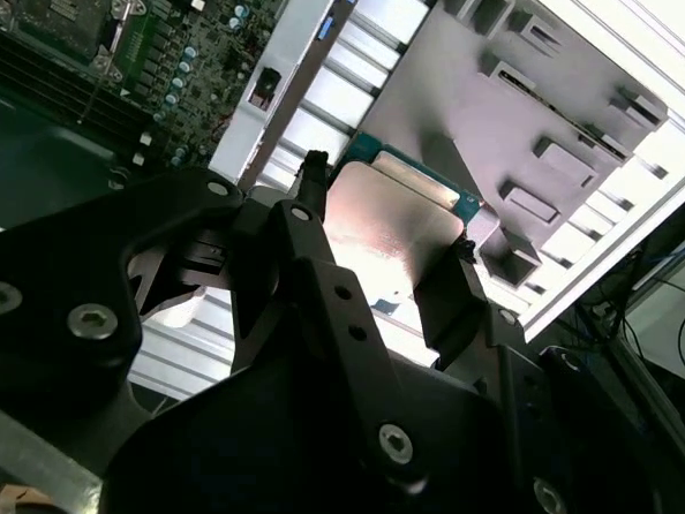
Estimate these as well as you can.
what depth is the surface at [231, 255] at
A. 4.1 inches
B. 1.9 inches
A.
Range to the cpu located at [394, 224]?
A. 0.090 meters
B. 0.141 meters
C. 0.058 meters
B.
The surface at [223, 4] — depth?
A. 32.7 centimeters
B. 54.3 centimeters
A.
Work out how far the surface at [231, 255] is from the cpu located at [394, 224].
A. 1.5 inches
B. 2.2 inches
B.
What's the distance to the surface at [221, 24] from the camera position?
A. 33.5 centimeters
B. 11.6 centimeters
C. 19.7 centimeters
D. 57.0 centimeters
A.
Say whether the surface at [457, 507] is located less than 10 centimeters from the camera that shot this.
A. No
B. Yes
B.
